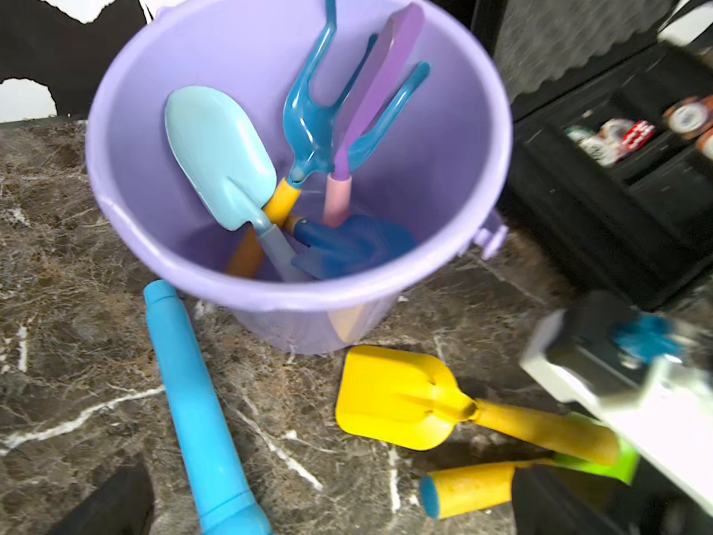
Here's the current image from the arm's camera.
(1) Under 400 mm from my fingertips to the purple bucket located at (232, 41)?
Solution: yes
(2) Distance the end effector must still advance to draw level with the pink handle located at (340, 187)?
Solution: Looks like 19.4 cm.
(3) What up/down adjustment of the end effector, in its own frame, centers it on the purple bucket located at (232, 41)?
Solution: Move 10.3 cm up.
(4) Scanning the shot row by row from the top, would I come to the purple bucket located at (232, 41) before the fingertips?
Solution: Yes.
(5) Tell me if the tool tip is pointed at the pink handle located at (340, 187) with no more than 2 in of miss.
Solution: yes
